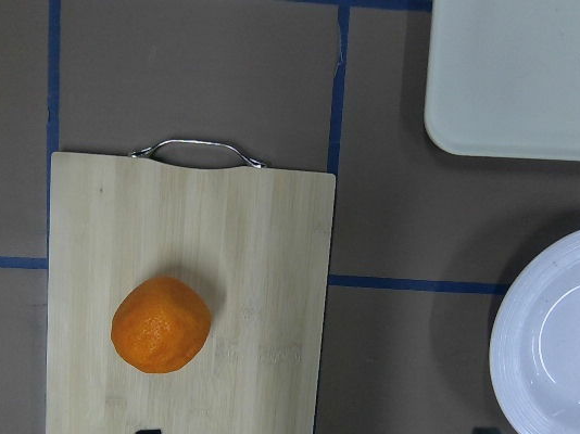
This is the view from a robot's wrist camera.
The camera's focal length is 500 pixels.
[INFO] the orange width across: 7.6 centimeters
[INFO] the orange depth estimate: 38.1 centimeters
